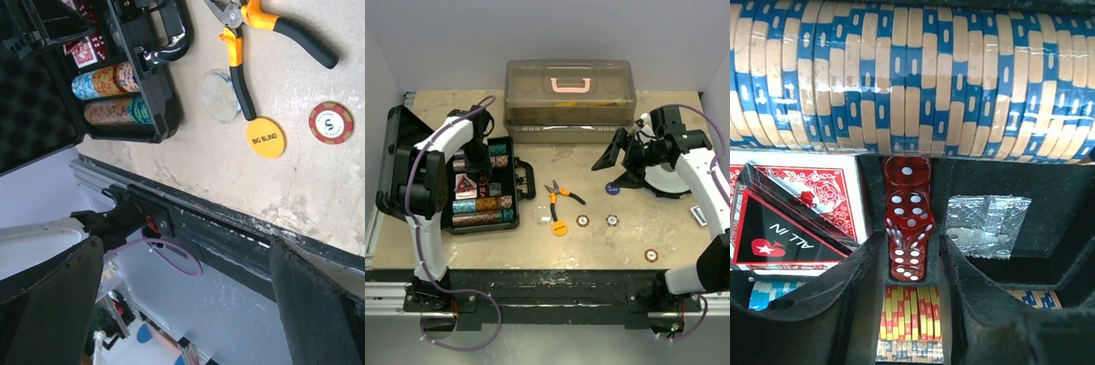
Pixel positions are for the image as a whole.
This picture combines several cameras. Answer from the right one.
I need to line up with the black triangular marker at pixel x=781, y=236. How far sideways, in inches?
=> For the black triangular marker at pixel x=781, y=236: 2.1 in to the left.
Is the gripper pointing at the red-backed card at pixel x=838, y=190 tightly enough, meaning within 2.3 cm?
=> Nope
